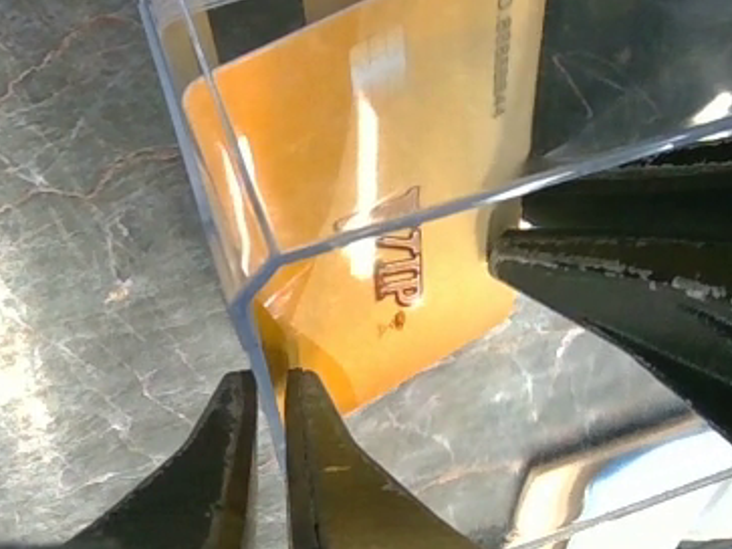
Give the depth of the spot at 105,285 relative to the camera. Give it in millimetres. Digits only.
162
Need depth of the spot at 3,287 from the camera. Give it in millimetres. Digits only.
153
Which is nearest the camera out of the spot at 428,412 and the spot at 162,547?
spot at 162,547
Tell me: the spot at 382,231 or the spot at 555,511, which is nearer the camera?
spot at 382,231
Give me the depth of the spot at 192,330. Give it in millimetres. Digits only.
180
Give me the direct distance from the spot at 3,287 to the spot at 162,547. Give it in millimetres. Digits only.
94
